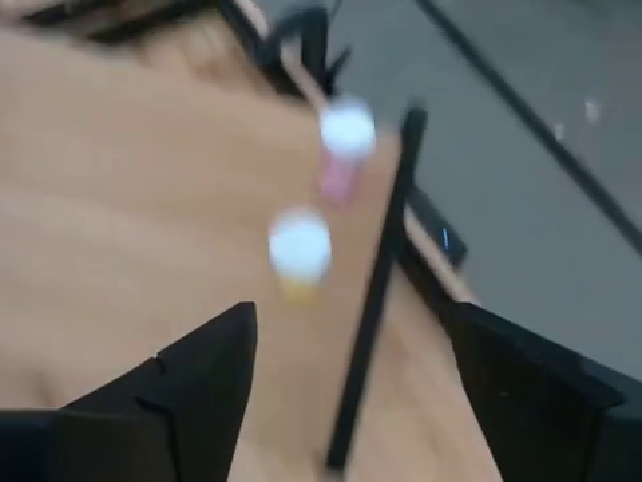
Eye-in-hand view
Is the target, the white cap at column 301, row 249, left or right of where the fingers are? Left, no doubt.
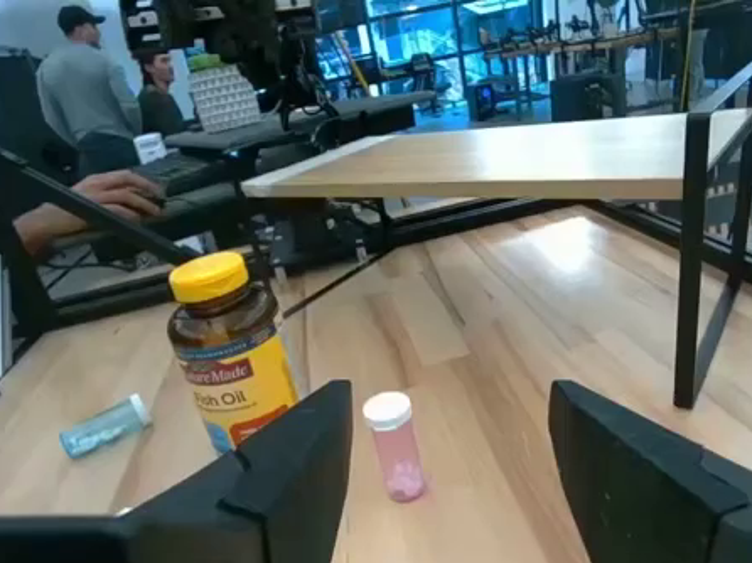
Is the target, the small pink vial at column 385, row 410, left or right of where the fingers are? Left, no doubt.
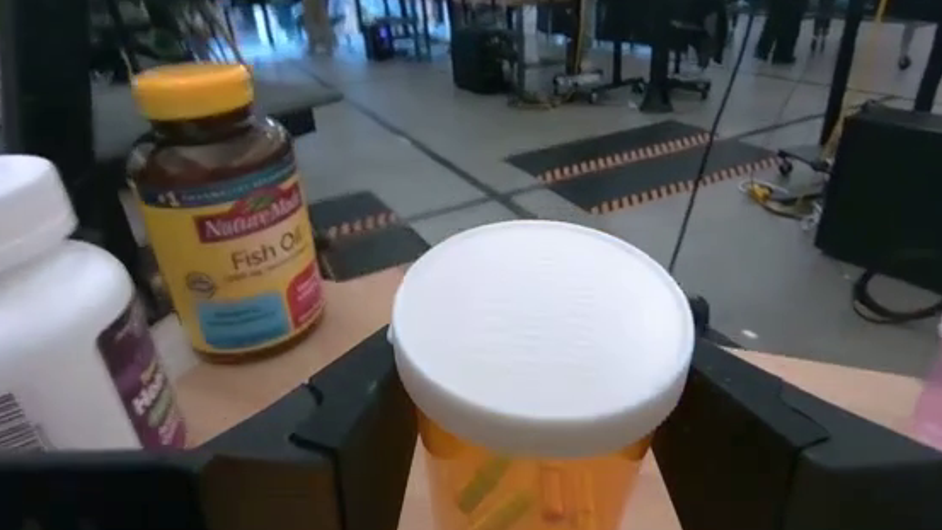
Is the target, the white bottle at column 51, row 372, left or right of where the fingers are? Left, no doubt.
